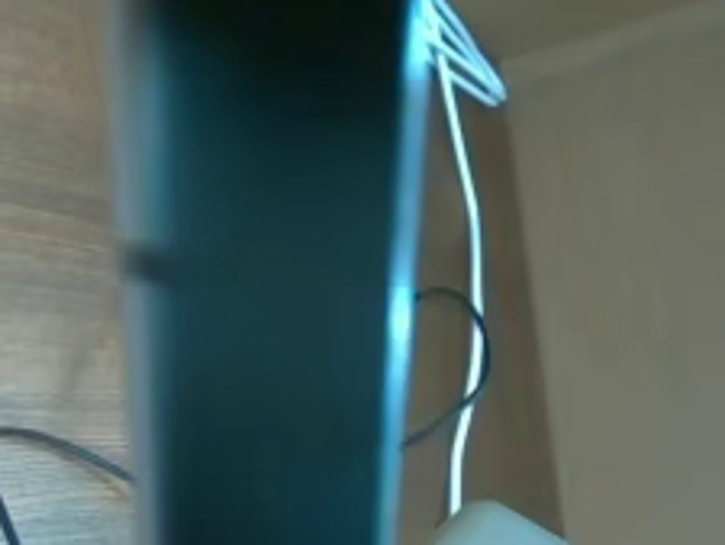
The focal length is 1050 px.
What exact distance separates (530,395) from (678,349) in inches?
5.15

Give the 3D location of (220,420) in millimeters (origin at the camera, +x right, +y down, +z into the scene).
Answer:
(-7, 7, 52)

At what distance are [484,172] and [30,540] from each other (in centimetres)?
58.5

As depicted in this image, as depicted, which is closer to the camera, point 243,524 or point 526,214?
point 243,524

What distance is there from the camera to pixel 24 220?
50.0 cm

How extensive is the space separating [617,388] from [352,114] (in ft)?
3.015

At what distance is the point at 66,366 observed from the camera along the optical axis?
1.652ft

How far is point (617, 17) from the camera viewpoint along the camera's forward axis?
962 millimetres

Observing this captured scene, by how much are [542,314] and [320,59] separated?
93.9 centimetres

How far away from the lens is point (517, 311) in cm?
95.1

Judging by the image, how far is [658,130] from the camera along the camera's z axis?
36.99 inches

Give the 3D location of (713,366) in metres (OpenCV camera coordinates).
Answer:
(0.291, 0.079, 0.893)

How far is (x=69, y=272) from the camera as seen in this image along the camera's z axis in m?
0.517

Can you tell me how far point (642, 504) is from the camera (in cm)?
90.7

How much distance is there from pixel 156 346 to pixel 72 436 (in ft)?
1.555

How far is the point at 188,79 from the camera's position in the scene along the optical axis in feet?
0.150

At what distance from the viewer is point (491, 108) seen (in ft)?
3.234

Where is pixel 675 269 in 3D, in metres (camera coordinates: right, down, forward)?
(0.266, -0.002, 0.919)

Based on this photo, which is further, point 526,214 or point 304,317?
point 526,214

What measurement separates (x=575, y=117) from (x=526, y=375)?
9.48 inches

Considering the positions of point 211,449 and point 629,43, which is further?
point 629,43
